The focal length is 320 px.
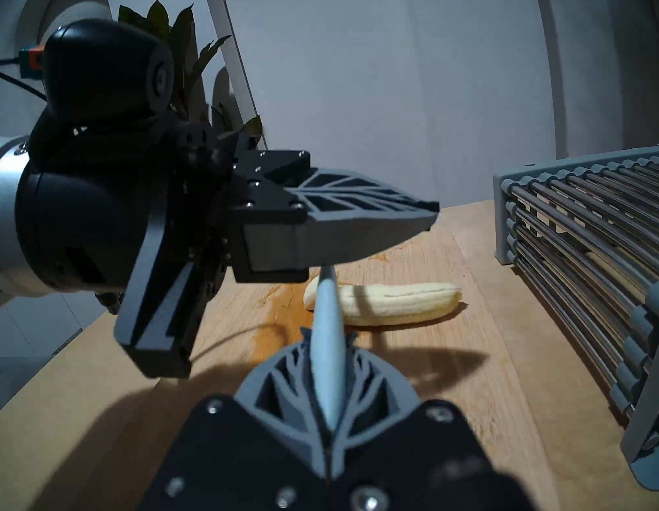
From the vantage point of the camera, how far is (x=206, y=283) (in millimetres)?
122

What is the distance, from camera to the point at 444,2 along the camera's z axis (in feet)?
3.534

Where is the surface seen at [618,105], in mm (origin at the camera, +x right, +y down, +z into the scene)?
(1402, -727, 1264)

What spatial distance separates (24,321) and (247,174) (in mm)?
2484

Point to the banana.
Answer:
[388, 304]

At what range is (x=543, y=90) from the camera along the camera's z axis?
115.1 centimetres

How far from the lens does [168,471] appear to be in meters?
0.058

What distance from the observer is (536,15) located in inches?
40.77

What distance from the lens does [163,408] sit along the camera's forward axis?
21.3 cm

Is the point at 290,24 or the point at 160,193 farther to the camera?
the point at 290,24

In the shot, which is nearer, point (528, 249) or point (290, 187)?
point (290, 187)

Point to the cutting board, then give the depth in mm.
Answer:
(479, 385), 170 mm

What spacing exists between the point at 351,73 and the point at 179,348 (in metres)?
1.578

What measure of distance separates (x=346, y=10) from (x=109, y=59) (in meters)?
1.585

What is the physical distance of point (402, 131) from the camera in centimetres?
147.7

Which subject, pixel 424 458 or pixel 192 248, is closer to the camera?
pixel 424 458

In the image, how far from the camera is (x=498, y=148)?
1.276 metres

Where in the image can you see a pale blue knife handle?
(328, 339)

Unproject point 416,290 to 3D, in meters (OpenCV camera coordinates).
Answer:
(0.063, 0.026, 0.228)

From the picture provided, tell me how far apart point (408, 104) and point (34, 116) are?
6.811 feet
